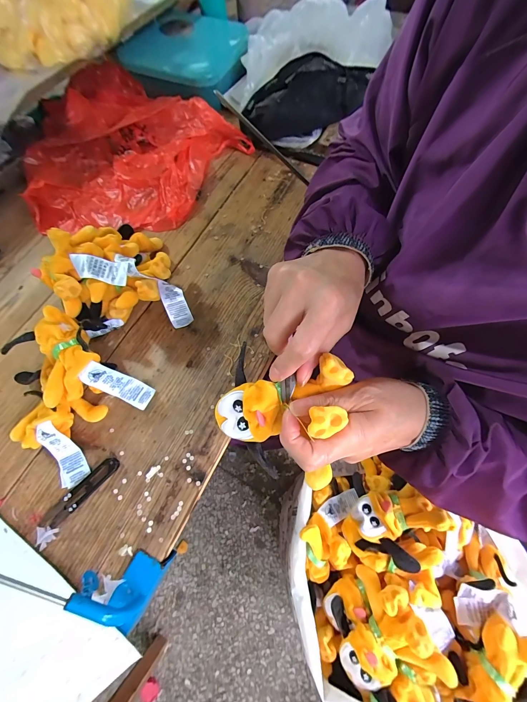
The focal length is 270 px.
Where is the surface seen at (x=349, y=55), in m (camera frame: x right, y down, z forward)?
(0.183, -0.627, 0.581)

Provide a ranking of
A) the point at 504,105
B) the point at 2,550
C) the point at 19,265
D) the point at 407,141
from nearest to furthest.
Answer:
1. the point at 504,105
2. the point at 407,141
3. the point at 2,550
4. the point at 19,265

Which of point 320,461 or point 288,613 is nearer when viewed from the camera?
point 320,461

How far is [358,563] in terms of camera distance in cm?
36.5

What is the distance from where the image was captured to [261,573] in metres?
0.81

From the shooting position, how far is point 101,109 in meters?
0.57

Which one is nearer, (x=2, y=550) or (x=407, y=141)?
(x=407, y=141)

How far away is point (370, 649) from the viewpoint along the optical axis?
314 mm

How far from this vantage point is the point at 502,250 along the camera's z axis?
18.5 cm

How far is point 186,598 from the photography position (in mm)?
787

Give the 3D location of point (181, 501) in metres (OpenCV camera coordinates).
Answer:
(-0.096, 0.176, 0.321)

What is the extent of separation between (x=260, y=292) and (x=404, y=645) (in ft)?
1.55

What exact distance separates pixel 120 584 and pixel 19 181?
2.501 feet

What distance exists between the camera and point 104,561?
0.30 meters

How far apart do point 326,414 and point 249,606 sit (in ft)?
2.93

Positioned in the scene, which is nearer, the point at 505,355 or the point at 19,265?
the point at 505,355

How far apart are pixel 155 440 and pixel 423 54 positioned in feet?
1.43

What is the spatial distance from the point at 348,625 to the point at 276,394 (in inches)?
13.41

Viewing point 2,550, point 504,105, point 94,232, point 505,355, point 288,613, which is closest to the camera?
point 504,105

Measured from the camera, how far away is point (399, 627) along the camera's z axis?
0.32 metres

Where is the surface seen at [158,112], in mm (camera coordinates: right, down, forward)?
(-215, -487, 559)

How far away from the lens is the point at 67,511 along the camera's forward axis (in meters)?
0.31

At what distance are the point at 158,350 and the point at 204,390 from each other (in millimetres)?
93
